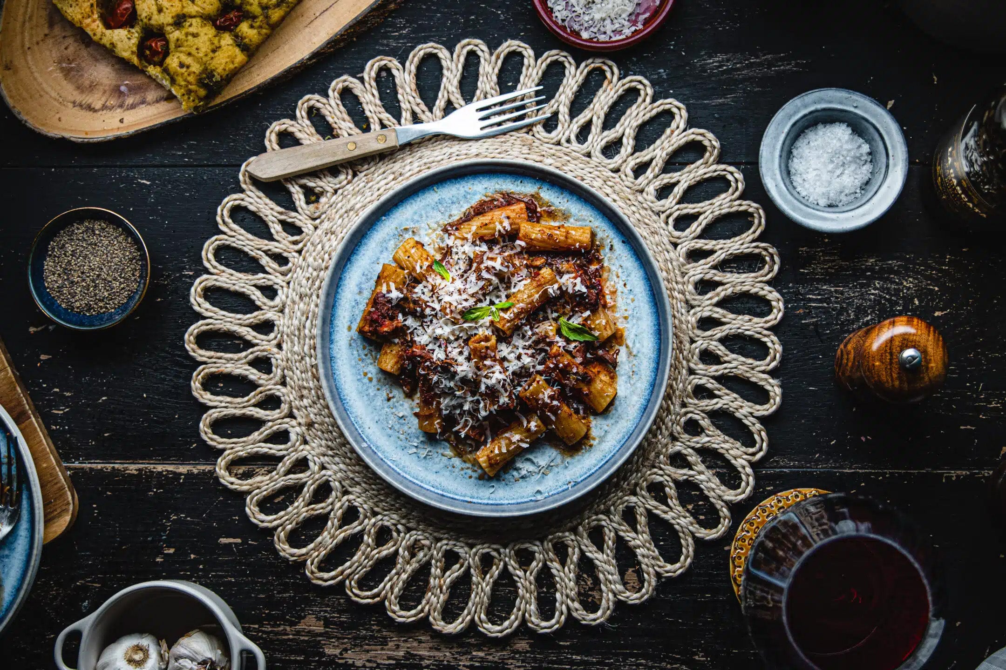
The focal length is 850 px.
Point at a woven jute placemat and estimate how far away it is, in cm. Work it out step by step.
Pixel: (390, 519)
Edges: (217, 462), (777, 253)
Apparent size = sqrt((777 - 217)^2 + (462 - 253)^2) = 598 px
True size: about 39.3 cm
Distance from the camera = focal length * true size / apparent size = 850 * 39.3 / 598 = 55.9 cm
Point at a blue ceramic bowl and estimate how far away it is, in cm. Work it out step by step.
Pixel: (393, 413)
Edges: (321, 313), (665, 386)
Apparent size = sqrt((665 - 321)^2 + (386 - 313)^2) = 352 px
True size: about 22.2 cm
Distance from the camera = focal length * true size / apparent size = 850 * 22.2 / 352 = 53.6 cm
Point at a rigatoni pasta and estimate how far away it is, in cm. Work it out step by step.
Pixel: (500, 330)
Edges: (470, 207), (518, 466)
Apparent size = sqrt((518 - 470)^2 + (466 - 207)^2) = 263 px
True size: about 16.1 cm
Distance from the camera = focal length * true size / apparent size = 850 * 16.1 / 263 = 52.0 cm
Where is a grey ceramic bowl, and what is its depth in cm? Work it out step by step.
Pixel: (864, 128)
Edges: (762, 144), (907, 172)
Apparent size = sqrt((907 - 762)^2 + (172 - 144)^2) = 148 px
True size: about 9.7 cm
Distance from the camera = focal length * true size / apparent size = 850 * 9.7 / 148 = 55.7 cm
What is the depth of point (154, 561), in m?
0.572
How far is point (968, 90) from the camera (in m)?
0.579
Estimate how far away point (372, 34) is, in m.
0.580
